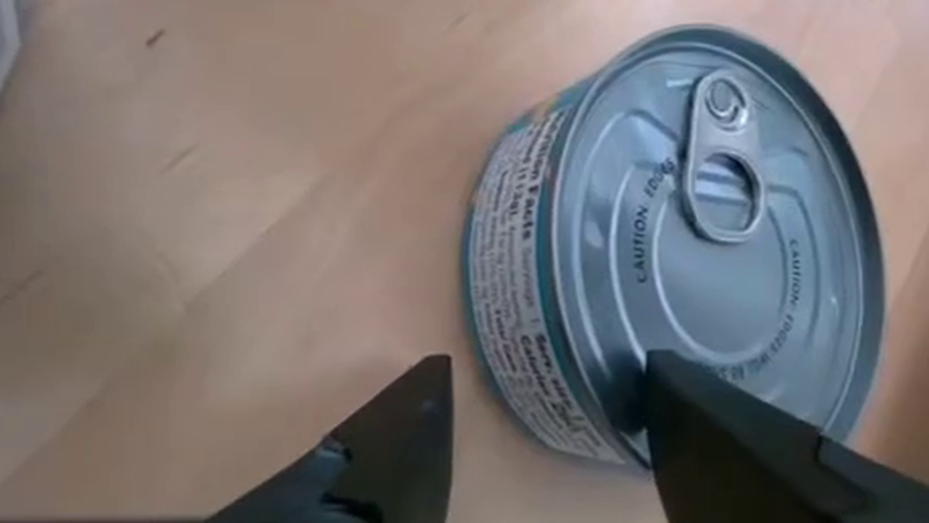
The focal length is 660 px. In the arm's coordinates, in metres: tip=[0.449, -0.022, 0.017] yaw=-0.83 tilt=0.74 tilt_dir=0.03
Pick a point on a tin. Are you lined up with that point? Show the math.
Tin: pixel (671, 229)
Spot straight below the gripper: (537, 390)
Gap right in the image ≈ 0.019 m
Gap up in the image ≈ 0.027 m
Image right, in the arm's axes = (cos(yaw), sin(yaw)) = (cos(-0.83), sin(-0.83)) = (0.675, -0.738)
Image up, in the arm's axes = (-sin(yaw), cos(yaw)) = (0.738, 0.675)
Move = gap right × image right + gap up × image up = 0.019 × (0.675, -0.738) + 0.027 × (0.738, 0.675) = (0.033, 0.004) m
New position = tip + move = (0.449, -0.022) + (0.033, 0.004) = (0.482, -0.018) m
Length of the move = √(0.033² + 0.004²) = 0.033 m
Lined up (within 0.02 m)? 0.033 ≥ 0.02, so no
